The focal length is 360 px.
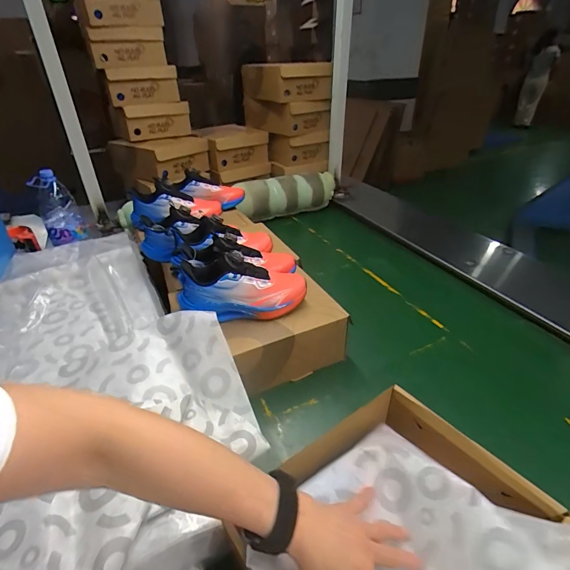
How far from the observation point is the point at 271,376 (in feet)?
2.097

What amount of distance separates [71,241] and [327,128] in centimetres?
99.1

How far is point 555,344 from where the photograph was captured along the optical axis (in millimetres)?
778

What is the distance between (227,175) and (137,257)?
60.6cm

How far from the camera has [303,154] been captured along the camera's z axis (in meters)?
1.434

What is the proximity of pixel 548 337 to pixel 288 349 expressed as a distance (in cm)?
59.3

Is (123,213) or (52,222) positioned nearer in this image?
(52,222)

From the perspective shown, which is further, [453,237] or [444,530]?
[453,237]

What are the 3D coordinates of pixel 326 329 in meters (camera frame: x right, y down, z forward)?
(0.078, 0.083, 0.680)

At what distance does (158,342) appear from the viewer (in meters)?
0.621

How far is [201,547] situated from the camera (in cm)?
42.2

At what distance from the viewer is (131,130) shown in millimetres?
1265

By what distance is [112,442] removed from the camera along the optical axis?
0.906ft

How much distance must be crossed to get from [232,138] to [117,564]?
132.1 cm

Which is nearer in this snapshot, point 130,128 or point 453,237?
point 130,128

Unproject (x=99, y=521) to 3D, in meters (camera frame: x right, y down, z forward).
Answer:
(-0.199, 0.254, 0.387)

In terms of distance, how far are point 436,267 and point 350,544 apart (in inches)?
33.14

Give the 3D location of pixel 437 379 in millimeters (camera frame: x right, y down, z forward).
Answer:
(307, 191, 730)

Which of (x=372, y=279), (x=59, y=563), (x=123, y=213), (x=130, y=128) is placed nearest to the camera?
(x=59, y=563)

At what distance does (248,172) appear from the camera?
1392 mm

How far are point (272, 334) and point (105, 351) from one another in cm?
28.5

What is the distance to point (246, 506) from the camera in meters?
0.310

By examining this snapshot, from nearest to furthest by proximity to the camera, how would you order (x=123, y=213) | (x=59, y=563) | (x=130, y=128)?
(x=59, y=563), (x=123, y=213), (x=130, y=128)
